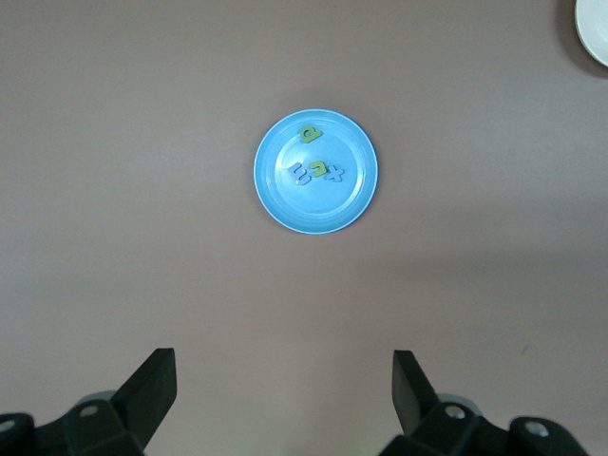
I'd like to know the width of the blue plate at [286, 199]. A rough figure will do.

~8 in.

